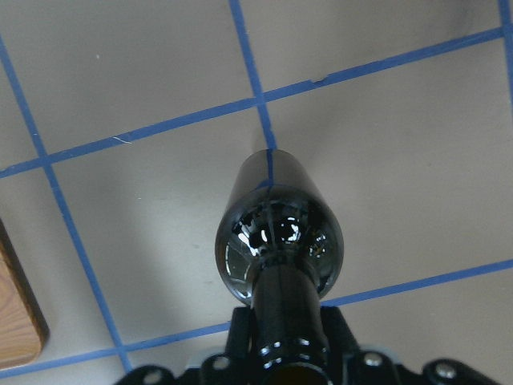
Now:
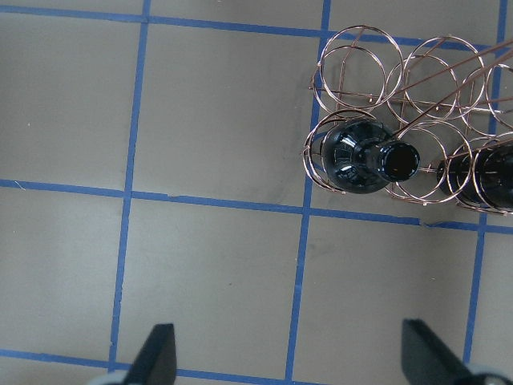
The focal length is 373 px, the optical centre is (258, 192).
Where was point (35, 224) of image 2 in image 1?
[161, 180]
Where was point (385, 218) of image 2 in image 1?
out of view
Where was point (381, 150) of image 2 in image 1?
out of view
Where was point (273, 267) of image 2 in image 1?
[480, 123]
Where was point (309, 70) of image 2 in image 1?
out of view
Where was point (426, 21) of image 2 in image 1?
out of view
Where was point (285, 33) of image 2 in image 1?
out of view
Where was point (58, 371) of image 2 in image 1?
hidden
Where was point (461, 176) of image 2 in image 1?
out of view
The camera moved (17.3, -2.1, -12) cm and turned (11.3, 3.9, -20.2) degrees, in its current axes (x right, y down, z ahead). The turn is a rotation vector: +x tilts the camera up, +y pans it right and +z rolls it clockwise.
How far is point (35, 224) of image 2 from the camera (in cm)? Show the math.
In image 1: (161, 180)
Lens distortion: small
Corrected for the turn = (161, 180) rotated by (-11.3, -3.9, 20.2) degrees = (131, 215)
Shift in x = 131 - 35 = 96 px
Pixels from centre = 131 - 258 = -127 px
Depth = (focal length · move right - pixels from centre · move ahead) / shift = (373 · 17.3 - (-127) · (-12)) / 96 = (6452.9 - 1524) / 96 = 4928.9 / 96 = 51.3 cm
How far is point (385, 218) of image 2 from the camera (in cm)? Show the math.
In image 1: out of view, so can't triangulate
Estimated depth ≈ 50.0 cm
